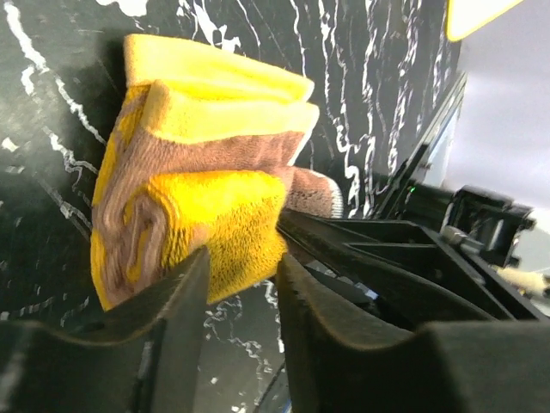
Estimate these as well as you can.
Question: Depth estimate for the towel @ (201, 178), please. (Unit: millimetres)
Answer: 143

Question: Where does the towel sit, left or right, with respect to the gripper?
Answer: left

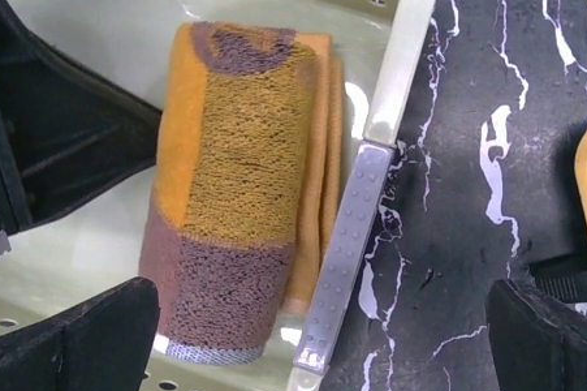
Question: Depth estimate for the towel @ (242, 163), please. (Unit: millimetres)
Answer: 215

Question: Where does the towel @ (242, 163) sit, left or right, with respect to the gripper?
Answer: left

